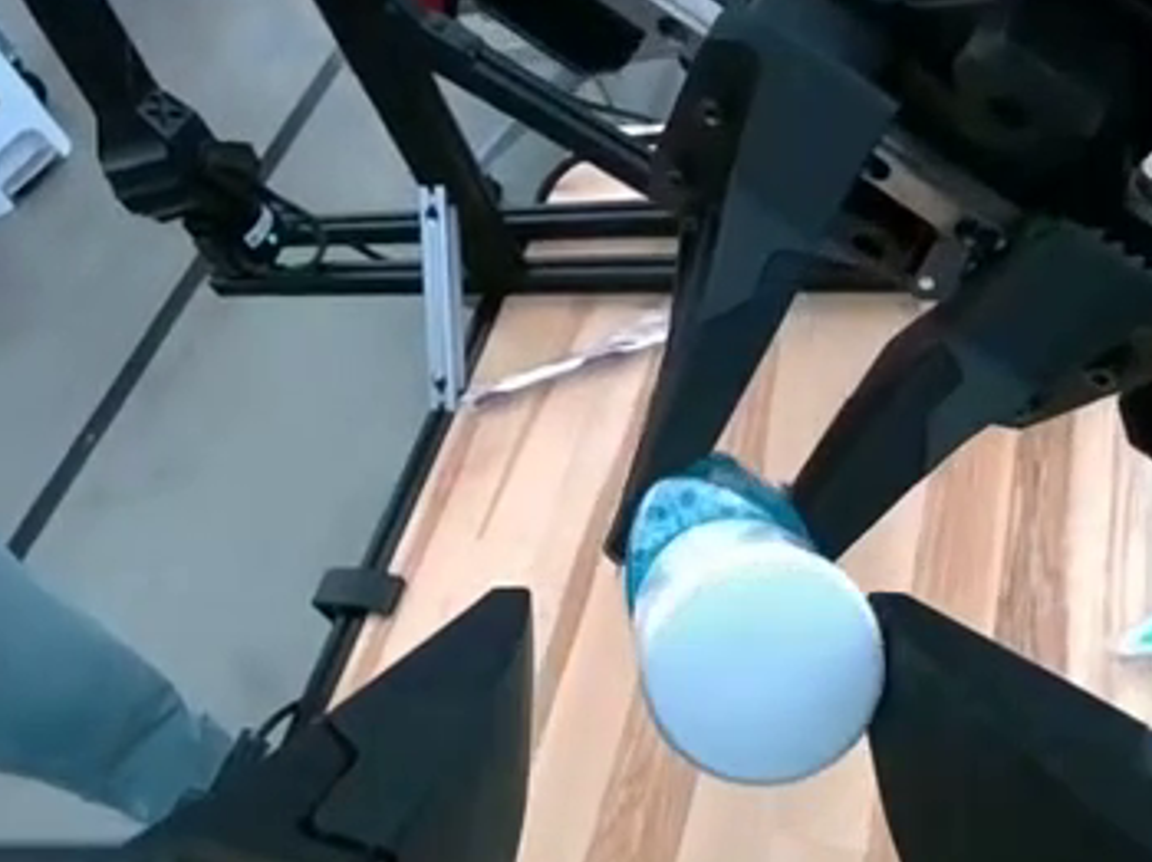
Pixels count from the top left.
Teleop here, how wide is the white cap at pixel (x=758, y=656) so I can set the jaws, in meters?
roughly 0.022 m
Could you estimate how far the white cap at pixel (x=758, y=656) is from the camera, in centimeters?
It's about 9.5 cm away.
